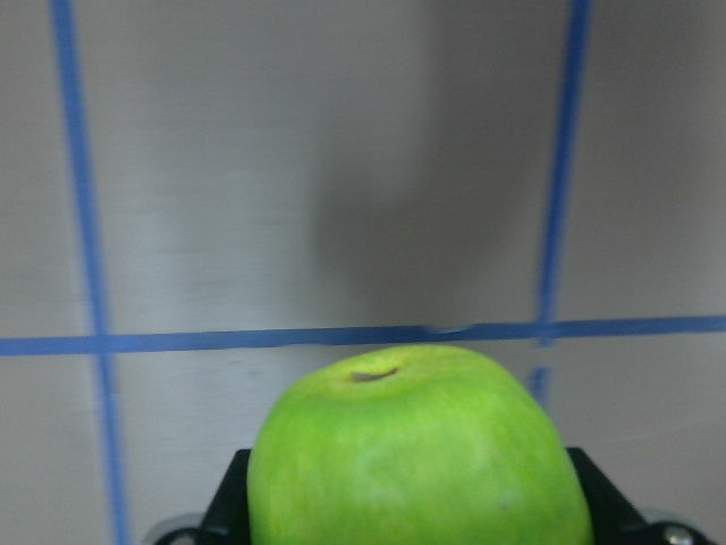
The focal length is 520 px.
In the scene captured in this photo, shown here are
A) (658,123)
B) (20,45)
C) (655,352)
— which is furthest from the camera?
(655,352)

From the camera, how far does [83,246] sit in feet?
0.889

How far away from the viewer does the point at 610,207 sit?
0.284 meters

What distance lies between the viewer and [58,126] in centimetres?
25.5

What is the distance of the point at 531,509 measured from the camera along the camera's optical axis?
0.473 feet

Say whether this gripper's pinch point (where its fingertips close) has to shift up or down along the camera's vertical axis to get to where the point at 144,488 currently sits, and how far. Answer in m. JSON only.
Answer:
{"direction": "down", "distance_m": 0.070}

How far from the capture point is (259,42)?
0.252 meters

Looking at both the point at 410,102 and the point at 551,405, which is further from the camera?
the point at 551,405

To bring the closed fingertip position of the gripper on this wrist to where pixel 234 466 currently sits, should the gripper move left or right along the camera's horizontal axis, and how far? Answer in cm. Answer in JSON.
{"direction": "left", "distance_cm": 4.7}

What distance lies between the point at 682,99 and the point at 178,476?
1.141 ft

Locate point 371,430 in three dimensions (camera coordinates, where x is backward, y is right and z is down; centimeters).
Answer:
(-16.4, 0.1, 5.0)

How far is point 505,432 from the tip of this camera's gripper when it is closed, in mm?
32

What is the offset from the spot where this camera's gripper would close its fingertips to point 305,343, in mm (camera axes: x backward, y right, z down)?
(-132, -47, -18)

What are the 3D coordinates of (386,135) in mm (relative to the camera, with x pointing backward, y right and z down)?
(-267, 9, -69)

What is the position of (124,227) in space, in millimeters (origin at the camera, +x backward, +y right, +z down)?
(-270, -125, -23)

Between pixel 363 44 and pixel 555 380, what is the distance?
21.4 centimetres

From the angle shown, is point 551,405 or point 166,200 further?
point 551,405

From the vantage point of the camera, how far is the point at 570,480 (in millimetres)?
132

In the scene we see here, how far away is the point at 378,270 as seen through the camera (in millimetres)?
285

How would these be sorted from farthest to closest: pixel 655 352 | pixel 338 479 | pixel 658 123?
1. pixel 655 352
2. pixel 658 123
3. pixel 338 479

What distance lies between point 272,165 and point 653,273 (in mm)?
219

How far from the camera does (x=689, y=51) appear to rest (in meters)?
0.266

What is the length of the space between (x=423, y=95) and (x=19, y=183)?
20.6 centimetres

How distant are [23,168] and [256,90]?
0.401 feet

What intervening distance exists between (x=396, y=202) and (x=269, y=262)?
0.245 feet

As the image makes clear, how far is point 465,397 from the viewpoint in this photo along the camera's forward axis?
172mm
